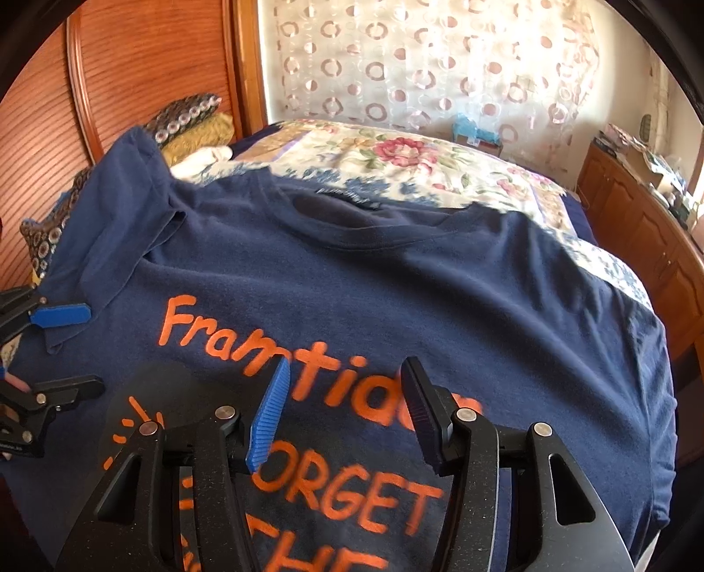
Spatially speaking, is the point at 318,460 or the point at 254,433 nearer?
the point at 254,433

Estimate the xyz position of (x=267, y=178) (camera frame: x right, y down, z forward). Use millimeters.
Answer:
(-73, -107, 235)

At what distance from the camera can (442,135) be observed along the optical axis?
1550 millimetres

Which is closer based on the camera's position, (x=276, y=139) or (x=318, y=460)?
(x=318, y=460)

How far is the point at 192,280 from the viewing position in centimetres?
15.8

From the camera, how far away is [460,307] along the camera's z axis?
14.3 cm

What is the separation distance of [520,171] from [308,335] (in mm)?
1263

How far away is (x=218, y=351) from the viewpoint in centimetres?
13.1

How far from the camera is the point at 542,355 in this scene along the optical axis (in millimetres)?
120

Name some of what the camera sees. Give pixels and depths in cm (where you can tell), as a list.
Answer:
- navy T-shirt [395, 273]: 15.7 cm
- slatted wooden door [132, 66]
- floral bedspread [418, 159]: 89.4 cm

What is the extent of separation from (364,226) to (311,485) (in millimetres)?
152

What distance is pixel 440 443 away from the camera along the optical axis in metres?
0.067

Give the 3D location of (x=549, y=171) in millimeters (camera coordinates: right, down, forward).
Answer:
(1433, -843, 1353)

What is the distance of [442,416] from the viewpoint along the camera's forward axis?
0.246 ft

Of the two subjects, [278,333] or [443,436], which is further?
[278,333]

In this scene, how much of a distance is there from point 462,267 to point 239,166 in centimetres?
28.1

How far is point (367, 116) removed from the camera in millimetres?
1635

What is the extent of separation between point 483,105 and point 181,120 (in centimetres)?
182.0
